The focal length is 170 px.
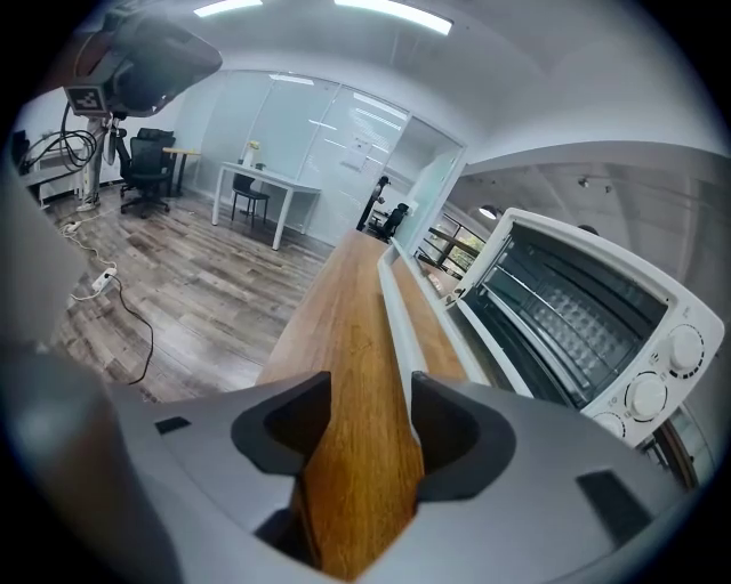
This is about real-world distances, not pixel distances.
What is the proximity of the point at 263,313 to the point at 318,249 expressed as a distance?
1.518 meters

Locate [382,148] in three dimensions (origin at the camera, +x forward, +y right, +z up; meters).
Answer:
(2.070, 0.171, 2.025)

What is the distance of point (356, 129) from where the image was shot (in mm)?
1934

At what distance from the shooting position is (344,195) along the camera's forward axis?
2401 mm

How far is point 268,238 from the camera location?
1.983 meters

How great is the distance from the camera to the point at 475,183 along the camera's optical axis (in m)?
4.157

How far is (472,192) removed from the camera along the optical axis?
4319 millimetres

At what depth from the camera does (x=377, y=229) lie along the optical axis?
3806 mm

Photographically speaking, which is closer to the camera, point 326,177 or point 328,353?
point 328,353

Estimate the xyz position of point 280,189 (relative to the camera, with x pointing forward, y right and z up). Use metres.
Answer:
(2.296, -1.396, 1.560)

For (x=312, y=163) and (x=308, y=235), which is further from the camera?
(x=308, y=235)

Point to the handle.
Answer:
(394, 309)

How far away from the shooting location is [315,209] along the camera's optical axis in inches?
98.07

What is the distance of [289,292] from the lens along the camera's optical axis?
1.368 meters

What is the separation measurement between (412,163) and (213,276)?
457.8cm

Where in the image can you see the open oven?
(583,321)

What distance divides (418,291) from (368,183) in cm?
248.3

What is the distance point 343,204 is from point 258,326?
2167 mm

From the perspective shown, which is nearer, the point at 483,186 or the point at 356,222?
the point at 356,222
